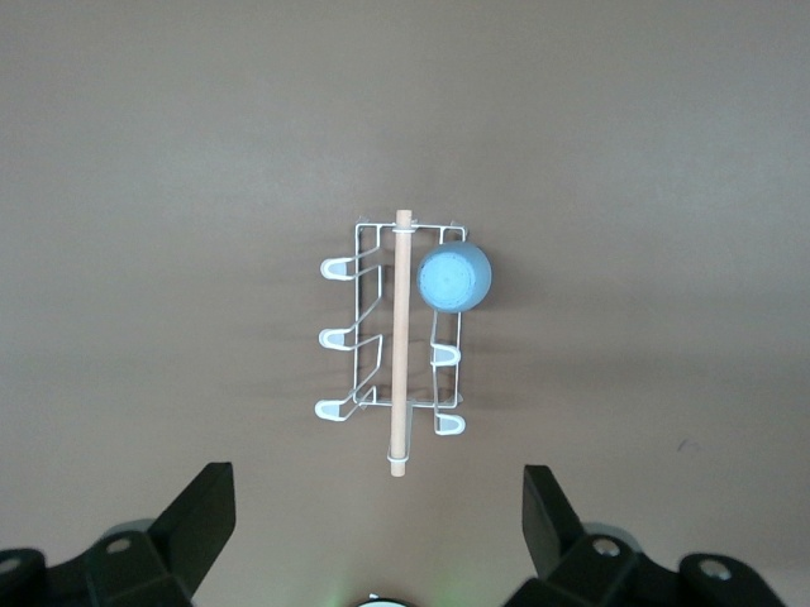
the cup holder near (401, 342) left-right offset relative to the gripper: 0.3 centimeters to the right.
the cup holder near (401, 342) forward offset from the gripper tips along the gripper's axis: 28.6 centimeters.
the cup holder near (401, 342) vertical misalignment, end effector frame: 0.7 centimeters up.
